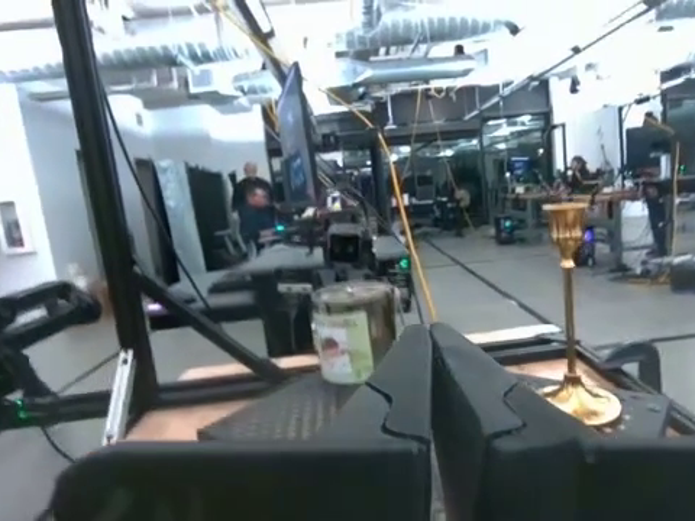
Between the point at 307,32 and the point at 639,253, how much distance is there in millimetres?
3738

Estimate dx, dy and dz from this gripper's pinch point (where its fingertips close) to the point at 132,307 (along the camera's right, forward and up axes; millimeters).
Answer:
(-353, 653, -54)

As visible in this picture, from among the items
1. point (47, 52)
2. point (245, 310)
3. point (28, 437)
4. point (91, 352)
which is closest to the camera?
point (28, 437)

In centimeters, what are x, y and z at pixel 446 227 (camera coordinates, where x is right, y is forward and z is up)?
(123.7, 575.9, 40.2)

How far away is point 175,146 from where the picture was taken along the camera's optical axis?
5.427 metres

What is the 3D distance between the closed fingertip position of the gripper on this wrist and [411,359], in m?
0.024

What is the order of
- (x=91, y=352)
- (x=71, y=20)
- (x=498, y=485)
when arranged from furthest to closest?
(x=91, y=352) → (x=71, y=20) → (x=498, y=485)

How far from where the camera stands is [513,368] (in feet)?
2.518

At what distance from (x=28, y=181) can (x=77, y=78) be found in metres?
4.684

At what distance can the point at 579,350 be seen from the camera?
0.758m

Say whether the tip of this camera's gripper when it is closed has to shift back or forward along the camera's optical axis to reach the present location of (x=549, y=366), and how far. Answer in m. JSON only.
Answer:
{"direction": "forward", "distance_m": 0.641}

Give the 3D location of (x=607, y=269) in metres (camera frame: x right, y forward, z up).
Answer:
(2.603, 4.496, -0.094)

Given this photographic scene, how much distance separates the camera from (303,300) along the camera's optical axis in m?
1.211

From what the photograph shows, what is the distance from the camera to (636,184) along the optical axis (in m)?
3.798

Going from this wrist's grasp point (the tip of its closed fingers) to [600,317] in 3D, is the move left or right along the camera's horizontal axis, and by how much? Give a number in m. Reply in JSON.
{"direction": "right", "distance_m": 1.844}

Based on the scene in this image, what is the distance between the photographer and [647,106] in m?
4.882

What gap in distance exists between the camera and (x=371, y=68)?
16.879ft

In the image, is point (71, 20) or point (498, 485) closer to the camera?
point (498, 485)

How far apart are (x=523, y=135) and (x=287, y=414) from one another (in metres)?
5.701

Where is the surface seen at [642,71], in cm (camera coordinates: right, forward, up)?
(325.7, 492.7, 209.0)

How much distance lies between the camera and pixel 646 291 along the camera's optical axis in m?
3.775

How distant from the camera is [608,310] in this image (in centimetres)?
346.4

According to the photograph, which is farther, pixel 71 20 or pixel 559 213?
pixel 71 20

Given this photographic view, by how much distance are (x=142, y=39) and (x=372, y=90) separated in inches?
98.85

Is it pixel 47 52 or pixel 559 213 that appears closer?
pixel 559 213

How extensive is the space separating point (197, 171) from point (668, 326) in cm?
466.5

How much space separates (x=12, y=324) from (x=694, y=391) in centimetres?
271.9
